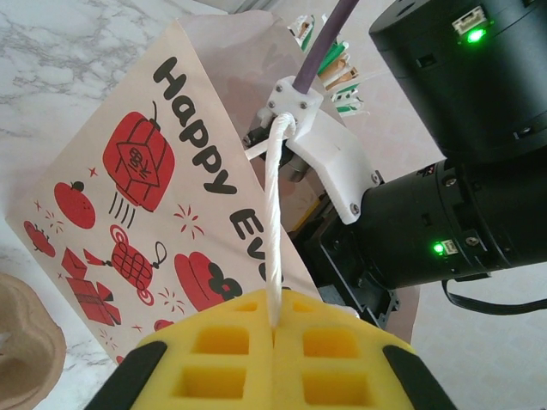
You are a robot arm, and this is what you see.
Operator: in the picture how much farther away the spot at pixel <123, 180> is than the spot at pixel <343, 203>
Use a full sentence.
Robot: In this image, the spot at pixel <123, 180> is behind the spot at pixel <343, 203> by roughly 3.5 cm.
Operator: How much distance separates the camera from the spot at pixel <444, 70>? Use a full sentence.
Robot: From the look of it, the spot at pixel <444, 70> is 10.3 cm from the camera.
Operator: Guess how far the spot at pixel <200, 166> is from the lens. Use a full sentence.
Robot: The z-distance from the camera to the spot at pixel <200, 166> is 16.3 cm.
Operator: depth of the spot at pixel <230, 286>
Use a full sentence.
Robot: The z-distance from the camera to the spot at pixel <230, 286> is 18.5 cm.
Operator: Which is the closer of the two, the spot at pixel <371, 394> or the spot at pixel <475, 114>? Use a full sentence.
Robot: Of the spot at pixel <371, 394> and the spot at pixel <475, 114>, the lower depth value goes to the spot at pixel <371, 394>.
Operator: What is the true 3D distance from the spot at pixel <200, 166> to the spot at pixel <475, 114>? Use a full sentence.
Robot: The vector from the spot at pixel <200, 166> to the spot at pixel <475, 114> has a length of 11.5 cm.
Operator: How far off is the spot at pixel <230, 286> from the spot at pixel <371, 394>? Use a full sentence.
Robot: The spot at pixel <371, 394> and the spot at pixel <230, 286> are 13.8 cm apart.
